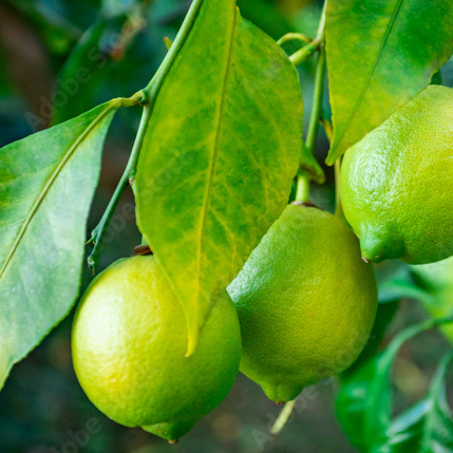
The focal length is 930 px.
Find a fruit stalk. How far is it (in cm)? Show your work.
Position in the image: (312, 127)
Edge pixels: (300, 202), (323, 51)
Size in pixels = sqrt((323 - 300)**2 + (202 - 51)**2) = 153 px
Real size ~ 6.0 cm
Depth = focal length * real size / size in pixels = 930 * 6.0 / 153 = 36.5 cm
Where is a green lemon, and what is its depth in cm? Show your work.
Position in the image: (302, 303)
Edge pixels: (283, 400), (321, 210)
Size in pixels = sqrt((321 - 283)**2 + (400 - 210)**2) = 194 px
Real size ~ 7.0 cm
Depth = focal length * real size / size in pixels = 930 * 7.0 / 194 = 33.6 cm
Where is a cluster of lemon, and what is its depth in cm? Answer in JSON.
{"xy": [325, 255], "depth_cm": 33.6}
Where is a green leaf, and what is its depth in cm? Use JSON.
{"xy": [216, 152], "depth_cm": 28.6}
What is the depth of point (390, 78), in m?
0.291
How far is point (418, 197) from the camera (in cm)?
31.4
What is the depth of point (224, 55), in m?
0.293
